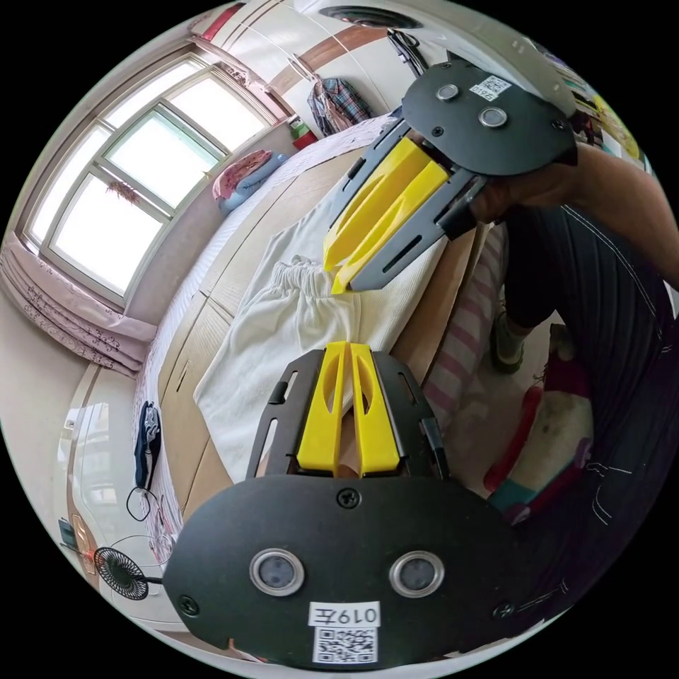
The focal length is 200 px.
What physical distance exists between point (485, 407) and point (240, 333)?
92.9 cm

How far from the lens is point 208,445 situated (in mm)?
352

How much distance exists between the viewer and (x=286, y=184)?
0.860 m

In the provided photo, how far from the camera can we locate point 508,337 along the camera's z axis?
584mm

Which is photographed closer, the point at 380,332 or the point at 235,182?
the point at 380,332

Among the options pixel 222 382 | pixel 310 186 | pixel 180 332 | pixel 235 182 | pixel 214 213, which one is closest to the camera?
pixel 222 382

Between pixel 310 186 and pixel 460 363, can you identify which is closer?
pixel 460 363

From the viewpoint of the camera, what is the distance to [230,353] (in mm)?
369

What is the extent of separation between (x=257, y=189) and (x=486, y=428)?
2.479 meters

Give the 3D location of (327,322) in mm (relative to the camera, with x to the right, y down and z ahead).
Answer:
(-21, -30, 263)

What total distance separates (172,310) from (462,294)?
2.131 meters

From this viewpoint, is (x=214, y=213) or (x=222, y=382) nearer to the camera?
(x=222, y=382)

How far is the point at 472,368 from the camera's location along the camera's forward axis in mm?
250

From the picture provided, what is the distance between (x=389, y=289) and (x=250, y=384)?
26.2 cm

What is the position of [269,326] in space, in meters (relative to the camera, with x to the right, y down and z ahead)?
(-0.128, -0.031, 0.331)

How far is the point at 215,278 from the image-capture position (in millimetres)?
790

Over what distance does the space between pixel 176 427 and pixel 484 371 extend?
1.242 meters

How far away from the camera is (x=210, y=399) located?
1.159 feet

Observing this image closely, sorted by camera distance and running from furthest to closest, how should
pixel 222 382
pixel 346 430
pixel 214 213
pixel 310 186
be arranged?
pixel 214 213 → pixel 310 186 → pixel 222 382 → pixel 346 430

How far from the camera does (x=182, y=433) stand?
45.3cm

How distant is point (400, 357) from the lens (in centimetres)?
22.7

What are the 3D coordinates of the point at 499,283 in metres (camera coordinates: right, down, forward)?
(0.280, -0.109, 0.281)

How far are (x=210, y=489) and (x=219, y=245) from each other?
1.524 meters
